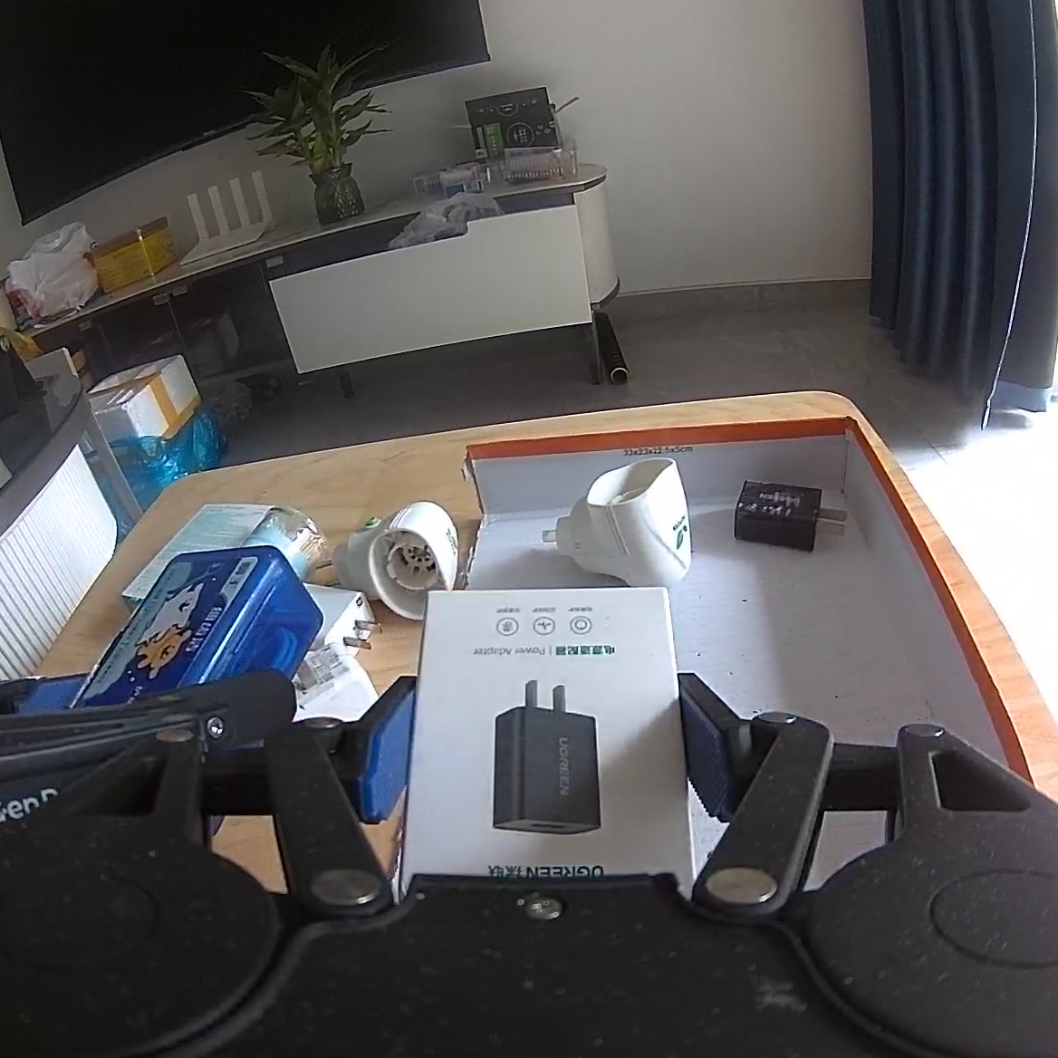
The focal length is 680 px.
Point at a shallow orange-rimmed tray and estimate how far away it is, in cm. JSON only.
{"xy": [883, 620], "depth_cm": 28.3}
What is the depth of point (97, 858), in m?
0.05
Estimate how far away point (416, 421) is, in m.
1.39
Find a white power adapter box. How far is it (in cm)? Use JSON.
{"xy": [546, 710], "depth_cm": 11.8}
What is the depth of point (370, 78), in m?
1.21
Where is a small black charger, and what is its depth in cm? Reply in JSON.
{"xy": [783, 515], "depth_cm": 33.0}
